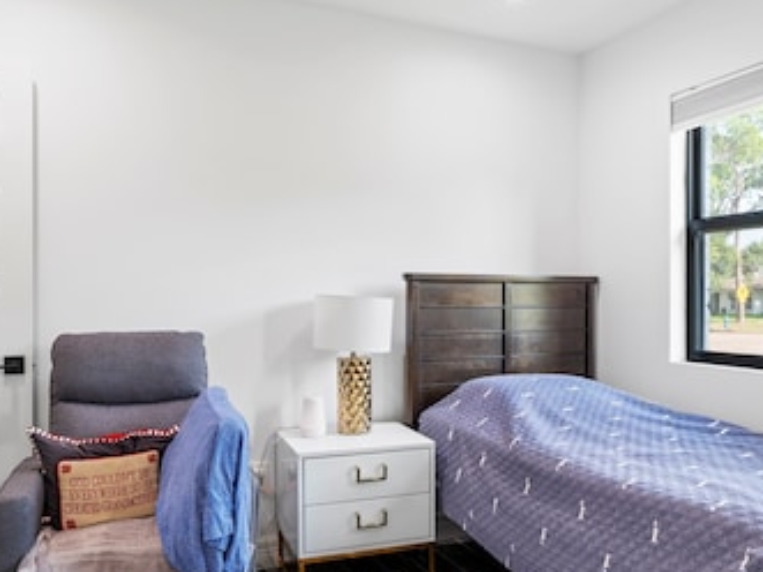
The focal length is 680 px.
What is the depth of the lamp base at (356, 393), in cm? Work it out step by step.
Edges: (354, 352), (354, 435)
True size ≈ 35.7 cm
Apparent size = 435 - 352 = 83 px
Depth = focal length · true size / apparent size = 680 · 35.7 / 83 = 292.5 cm
